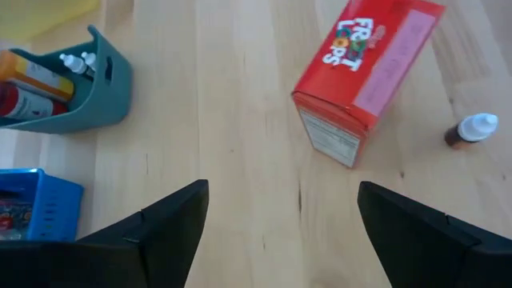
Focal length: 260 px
(1) Is the small white-capped bottle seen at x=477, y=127 down or up from the red carton seen at x=349, y=82 as it appears in the image?
Solution: down
(2) Which lateral side of the red carton seen at x=349, y=82, as seen in the photo, are the fingertips on?
Solution: left
(3) From the camera's view, does the gripper sit left or right of the small white-capped bottle?
Solution: left
